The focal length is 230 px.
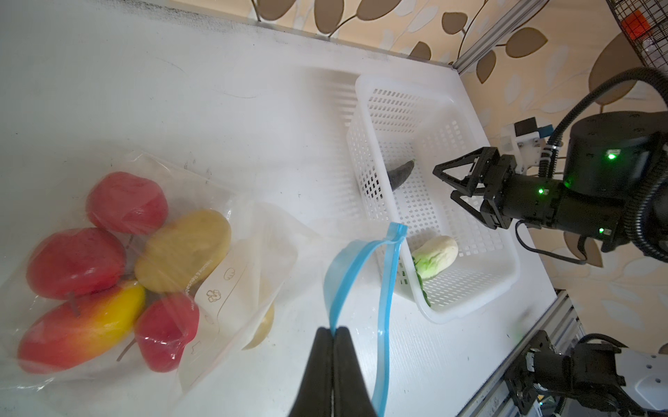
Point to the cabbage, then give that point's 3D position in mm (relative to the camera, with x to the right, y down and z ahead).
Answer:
(435, 256), at (166, 74, 378)

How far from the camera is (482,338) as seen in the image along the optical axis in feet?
1.492

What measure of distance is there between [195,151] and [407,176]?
0.352 metres

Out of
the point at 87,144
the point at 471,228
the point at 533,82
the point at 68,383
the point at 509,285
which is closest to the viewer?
the point at 68,383

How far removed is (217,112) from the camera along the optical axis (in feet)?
1.116

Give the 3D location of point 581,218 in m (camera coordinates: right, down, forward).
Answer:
(0.270, 0.011, 0.252)

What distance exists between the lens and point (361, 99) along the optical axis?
1.110ft

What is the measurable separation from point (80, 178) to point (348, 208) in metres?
0.334

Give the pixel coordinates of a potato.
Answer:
(184, 248)

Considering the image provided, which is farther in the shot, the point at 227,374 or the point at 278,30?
the point at 278,30

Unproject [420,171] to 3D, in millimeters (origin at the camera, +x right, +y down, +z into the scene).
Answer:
(192, -76, 512)

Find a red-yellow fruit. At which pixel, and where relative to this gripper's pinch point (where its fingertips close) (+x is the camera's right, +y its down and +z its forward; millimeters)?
[82, 325], offset (-187, 31, 79)

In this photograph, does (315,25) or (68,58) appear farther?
(315,25)

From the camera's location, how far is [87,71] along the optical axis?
0.281 meters

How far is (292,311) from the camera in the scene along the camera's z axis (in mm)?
308

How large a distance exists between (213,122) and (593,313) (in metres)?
1.008

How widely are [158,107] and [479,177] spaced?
1.419 ft

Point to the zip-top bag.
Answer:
[253, 223]

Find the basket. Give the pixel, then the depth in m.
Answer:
[470,307], 0.311 m

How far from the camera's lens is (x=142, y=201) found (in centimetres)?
22.2

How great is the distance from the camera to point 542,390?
462 millimetres

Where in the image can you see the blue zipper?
(388,281)

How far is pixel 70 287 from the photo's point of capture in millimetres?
178
